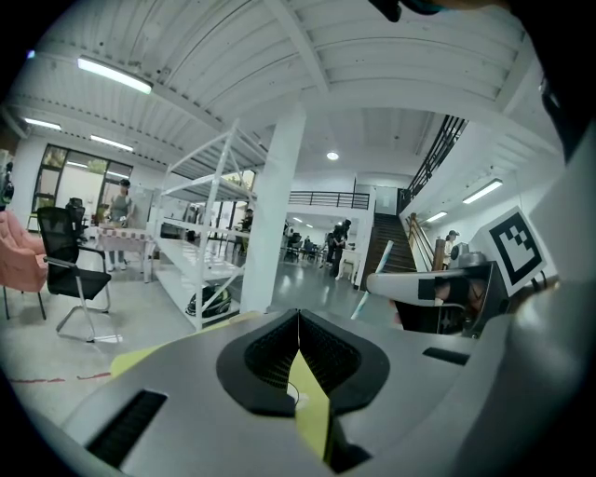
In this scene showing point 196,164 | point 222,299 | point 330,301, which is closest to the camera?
point 222,299

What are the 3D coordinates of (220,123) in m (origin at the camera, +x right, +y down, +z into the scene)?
(-1.348, -2.042, 1.893)

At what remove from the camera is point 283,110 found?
4.373 feet

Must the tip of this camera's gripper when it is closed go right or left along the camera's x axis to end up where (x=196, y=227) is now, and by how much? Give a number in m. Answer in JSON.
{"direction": "left", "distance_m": 0.824}

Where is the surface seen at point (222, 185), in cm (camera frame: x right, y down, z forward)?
(-72.4, -51.6, 123.1)

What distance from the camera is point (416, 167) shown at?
14.683ft

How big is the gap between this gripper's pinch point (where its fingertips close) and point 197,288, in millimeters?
1206

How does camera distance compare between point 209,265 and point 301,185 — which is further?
point 301,185

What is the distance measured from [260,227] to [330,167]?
632.8cm

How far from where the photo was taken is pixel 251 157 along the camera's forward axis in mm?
1422

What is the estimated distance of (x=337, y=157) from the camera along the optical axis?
5.49 meters

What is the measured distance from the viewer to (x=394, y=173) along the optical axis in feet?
17.11

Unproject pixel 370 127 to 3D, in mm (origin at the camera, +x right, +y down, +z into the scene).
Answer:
(2539, -3863, 3784)

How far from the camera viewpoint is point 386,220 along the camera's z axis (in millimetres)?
4914

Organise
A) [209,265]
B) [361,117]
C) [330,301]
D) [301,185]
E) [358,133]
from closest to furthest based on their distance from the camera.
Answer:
[209,265]
[330,301]
[361,117]
[358,133]
[301,185]

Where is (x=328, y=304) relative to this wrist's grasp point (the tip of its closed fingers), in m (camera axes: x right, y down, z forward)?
(0.464, 0.925, 1.856)

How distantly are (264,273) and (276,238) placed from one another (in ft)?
1.19

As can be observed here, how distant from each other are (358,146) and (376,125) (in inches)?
51.62

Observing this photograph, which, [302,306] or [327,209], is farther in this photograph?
[327,209]

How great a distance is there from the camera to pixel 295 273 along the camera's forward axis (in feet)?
11.22

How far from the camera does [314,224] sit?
6.94 m

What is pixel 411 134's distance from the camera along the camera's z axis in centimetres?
346.5

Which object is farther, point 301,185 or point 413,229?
point 301,185

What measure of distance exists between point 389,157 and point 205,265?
7.13 meters

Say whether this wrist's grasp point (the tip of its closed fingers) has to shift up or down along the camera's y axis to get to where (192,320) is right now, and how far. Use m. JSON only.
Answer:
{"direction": "down", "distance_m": 0.674}

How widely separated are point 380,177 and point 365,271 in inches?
229.73

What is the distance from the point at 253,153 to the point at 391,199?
23.852ft
